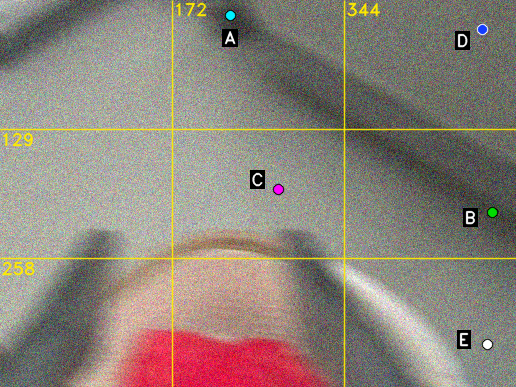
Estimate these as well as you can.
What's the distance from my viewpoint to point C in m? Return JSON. {"estimate_m": 0.480}
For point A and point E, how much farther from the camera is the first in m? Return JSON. {"estimate_m": 0.198}
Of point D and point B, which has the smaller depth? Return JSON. {"estimate": "point D"}
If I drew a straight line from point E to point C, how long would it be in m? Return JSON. {"estimate_m": 0.243}
